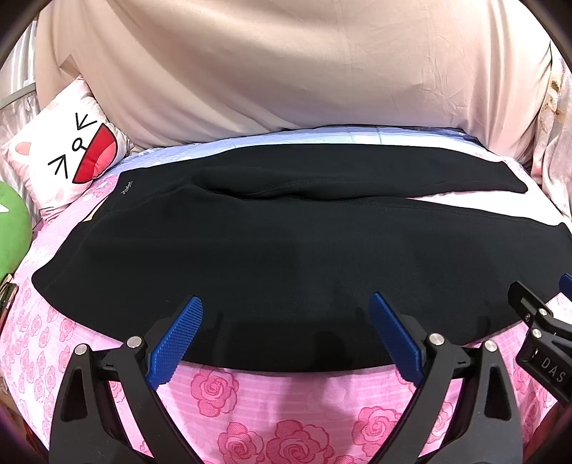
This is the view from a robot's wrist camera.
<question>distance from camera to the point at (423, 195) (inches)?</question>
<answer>9.7 inches</answer>
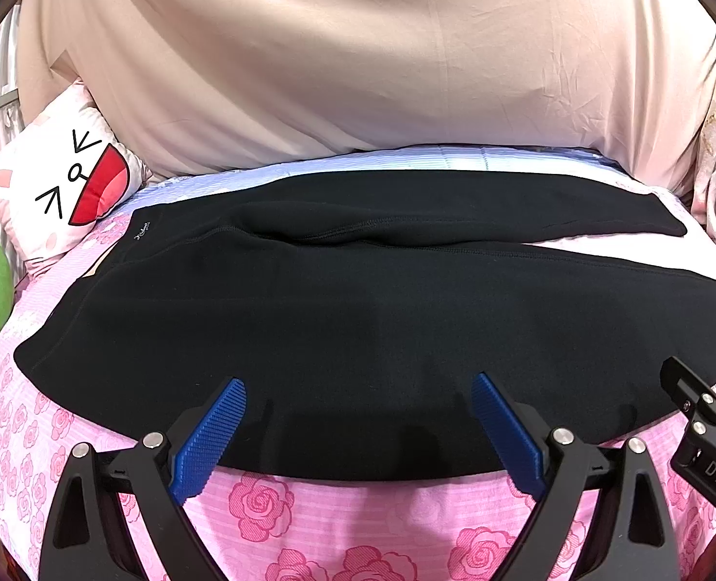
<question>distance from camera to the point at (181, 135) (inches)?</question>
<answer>16.8 inches</answer>
